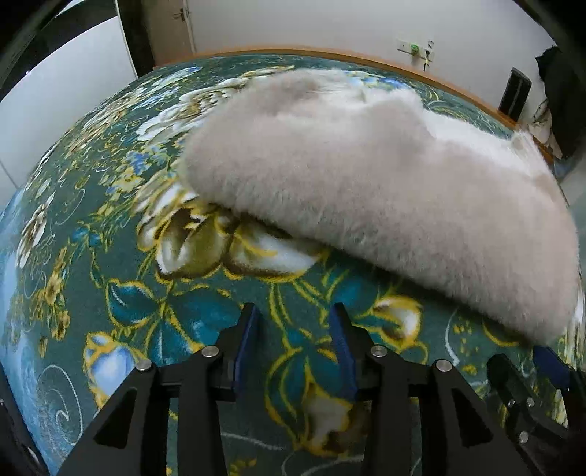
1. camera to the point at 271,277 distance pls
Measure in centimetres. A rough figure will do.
Approximately 13 centimetres.
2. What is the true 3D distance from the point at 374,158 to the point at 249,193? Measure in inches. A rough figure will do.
Approximately 3 inches.
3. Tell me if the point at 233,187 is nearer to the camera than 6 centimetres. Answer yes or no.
No.
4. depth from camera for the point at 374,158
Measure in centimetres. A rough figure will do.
Approximately 10 centimetres.
